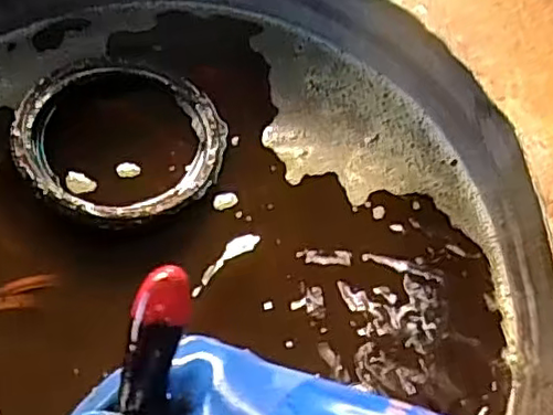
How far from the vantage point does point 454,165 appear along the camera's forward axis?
55.6 centimetres

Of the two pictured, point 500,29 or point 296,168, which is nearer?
point 296,168

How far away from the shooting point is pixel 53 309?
1.638 ft

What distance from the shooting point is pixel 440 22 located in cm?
104.8

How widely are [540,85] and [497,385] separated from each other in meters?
0.609

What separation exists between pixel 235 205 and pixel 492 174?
19.4 centimetres

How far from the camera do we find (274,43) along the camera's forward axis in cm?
62.4

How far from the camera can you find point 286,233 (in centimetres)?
52.7

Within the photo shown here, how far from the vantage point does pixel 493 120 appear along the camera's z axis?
499 mm

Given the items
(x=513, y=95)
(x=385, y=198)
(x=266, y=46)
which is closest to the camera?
(x=385, y=198)

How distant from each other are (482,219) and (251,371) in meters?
0.263

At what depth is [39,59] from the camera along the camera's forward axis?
2.020 feet

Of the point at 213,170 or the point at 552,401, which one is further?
the point at 213,170

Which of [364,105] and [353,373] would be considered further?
[364,105]

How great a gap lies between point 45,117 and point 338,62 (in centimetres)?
25.6

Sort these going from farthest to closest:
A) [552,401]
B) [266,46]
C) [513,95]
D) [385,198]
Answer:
[513,95], [266,46], [385,198], [552,401]

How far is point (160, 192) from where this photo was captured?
1.782 ft

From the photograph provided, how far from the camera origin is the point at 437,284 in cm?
50.4

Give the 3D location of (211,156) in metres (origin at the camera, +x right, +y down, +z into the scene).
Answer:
(-0.053, -0.042, 0.562)

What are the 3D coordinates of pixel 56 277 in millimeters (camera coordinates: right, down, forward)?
(-166, 53, 513)

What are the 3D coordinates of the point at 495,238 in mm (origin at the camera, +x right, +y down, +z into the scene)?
(162, 23, 519)

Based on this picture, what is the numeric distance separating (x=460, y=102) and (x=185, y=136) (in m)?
0.223

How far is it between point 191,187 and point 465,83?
22.2 cm
